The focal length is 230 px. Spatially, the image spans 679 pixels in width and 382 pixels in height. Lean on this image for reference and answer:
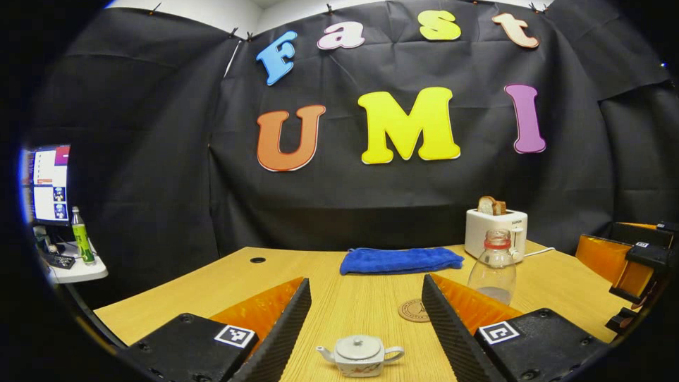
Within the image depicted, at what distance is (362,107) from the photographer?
0.799 meters

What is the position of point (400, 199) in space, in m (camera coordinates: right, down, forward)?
(0.203, 0.034, 0.736)

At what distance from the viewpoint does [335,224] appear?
0.806 m

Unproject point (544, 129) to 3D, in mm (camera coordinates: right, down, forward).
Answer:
(725, -256, 526)

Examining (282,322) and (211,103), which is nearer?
(282,322)

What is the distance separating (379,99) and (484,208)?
1.884 feet

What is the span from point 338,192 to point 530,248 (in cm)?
71.0

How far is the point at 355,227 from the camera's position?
78.8 centimetres

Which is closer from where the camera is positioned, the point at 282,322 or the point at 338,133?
the point at 282,322

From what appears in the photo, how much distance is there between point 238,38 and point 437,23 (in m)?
1.177

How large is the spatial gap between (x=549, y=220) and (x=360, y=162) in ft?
2.464

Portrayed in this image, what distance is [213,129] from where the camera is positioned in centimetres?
95.2

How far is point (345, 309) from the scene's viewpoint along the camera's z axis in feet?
1.297

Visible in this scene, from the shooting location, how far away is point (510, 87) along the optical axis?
0.571 meters

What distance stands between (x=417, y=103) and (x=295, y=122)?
1.622 ft

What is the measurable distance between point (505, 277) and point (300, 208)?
74.3 centimetres

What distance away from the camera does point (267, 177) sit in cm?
87.7

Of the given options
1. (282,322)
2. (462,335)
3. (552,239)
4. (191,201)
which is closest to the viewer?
(462,335)

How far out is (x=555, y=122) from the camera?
49.8 cm

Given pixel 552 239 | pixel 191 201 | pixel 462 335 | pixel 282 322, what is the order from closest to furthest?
pixel 462 335
pixel 282 322
pixel 552 239
pixel 191 201

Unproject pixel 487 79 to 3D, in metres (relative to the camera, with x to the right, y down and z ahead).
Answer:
(0.553, -0.492, 0.627)

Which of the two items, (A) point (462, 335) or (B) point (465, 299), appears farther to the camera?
(B) point (465, 299)

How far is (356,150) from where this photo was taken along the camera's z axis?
0.795 m
